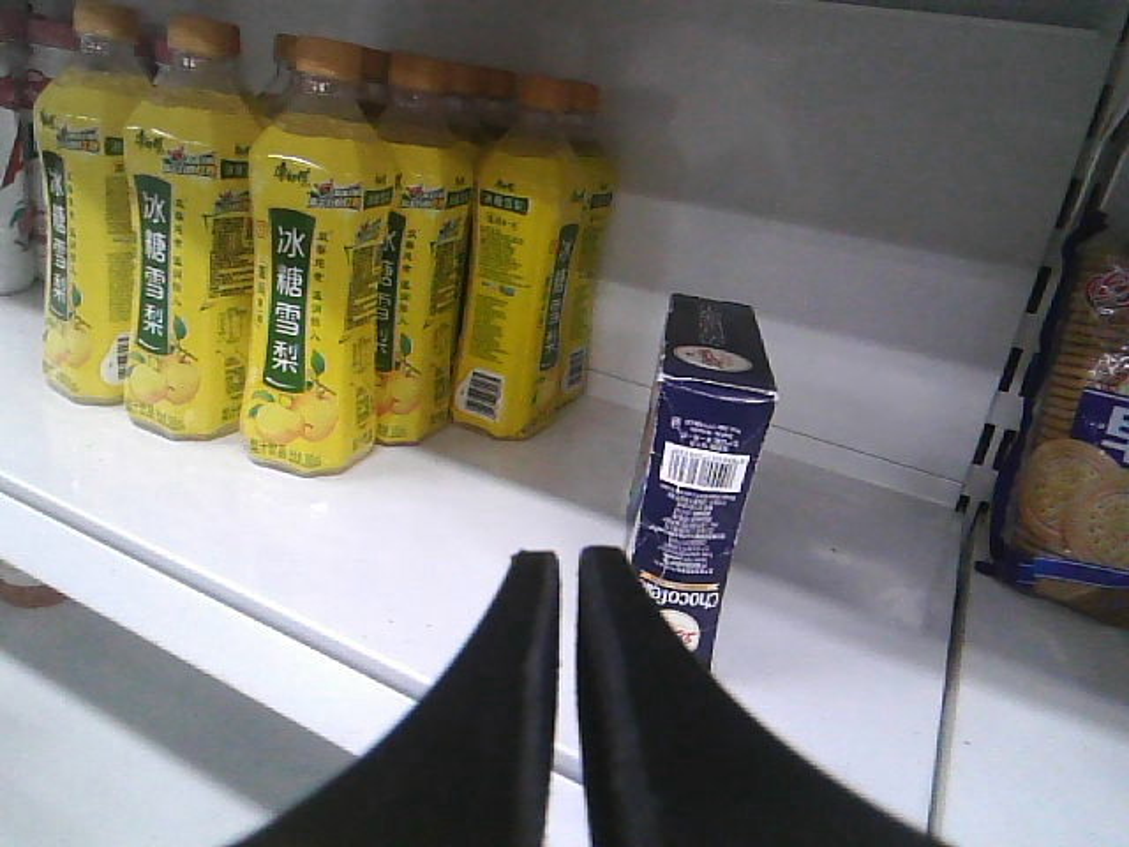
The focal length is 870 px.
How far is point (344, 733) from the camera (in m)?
0.332
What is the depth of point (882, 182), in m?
0.521
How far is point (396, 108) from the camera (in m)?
0.465
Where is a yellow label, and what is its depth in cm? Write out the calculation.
Position in the image: (83, 106)
Endpoints: (72, 398), (93, 72)
Size in the image = √((93 - 72)² + (398 - 72)²) = 327 px
Real size ≈ 17.8 cm
Distance = focal length · real size / size in the image = 870 · 17.8 / 327 = 47.4 cm
